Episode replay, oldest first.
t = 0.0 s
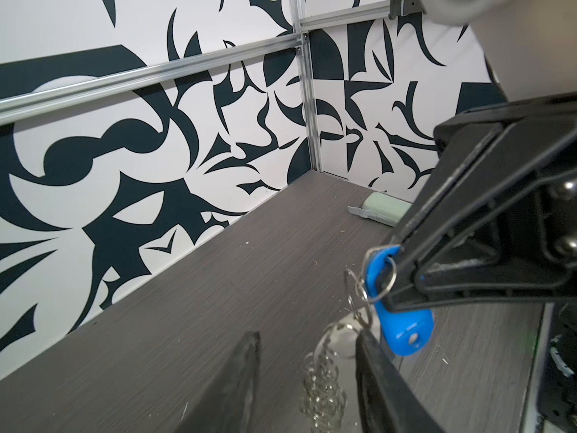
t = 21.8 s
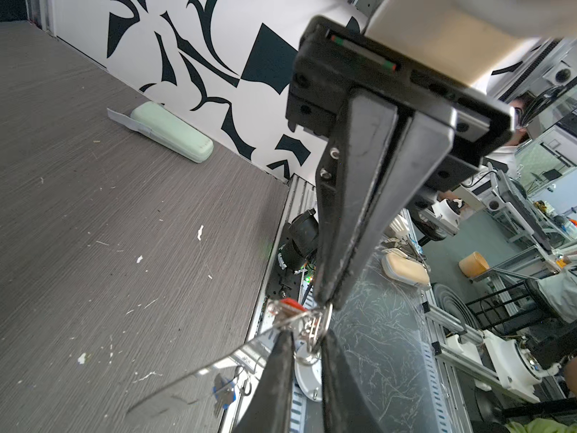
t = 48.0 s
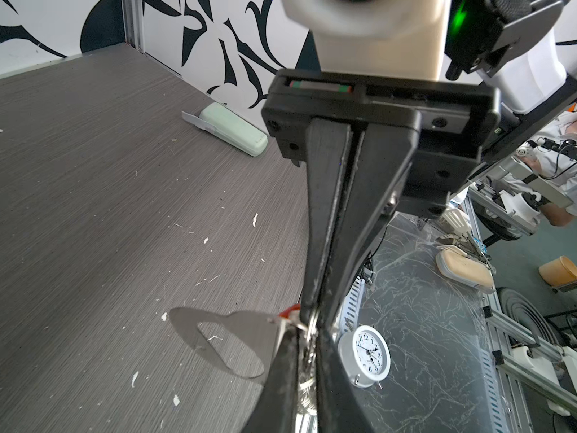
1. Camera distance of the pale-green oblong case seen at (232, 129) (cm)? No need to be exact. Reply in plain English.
The range from the camera to the pale-green oblong case seen at (232, 129) is 62 centimeters.
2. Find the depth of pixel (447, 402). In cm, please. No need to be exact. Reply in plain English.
Seen from the camera, pixel (447, 402) lies at a depth of 47 centimeters.
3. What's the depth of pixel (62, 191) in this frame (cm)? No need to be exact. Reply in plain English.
Pixel (62, 191) is at a depth of 44 centimeters.
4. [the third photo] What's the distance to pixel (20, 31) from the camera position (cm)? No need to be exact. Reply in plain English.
The camera depth at pixel (20, 31) is 53 centimeters.
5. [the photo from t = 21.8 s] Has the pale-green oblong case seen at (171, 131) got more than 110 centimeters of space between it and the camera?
No.
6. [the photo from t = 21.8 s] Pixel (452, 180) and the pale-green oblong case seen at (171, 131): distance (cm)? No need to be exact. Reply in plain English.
Between pixel (452, 180) and the pale-green oblong case seen at (171, 131), the distance is 59 centimeters.
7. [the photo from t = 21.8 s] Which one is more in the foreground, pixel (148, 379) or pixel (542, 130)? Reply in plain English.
In the depth comparison of pixel (148, 379) and pixel (542, 130), the closer one is pixel (148, 379).
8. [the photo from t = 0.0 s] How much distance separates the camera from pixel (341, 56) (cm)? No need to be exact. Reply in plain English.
Pixel (341, 56) is at a depth of 70 centimeters.
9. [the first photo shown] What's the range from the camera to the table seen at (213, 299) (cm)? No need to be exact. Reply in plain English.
Seen from the camera, the table seen at (213, 299) lies at a depth of 56 centimeters.
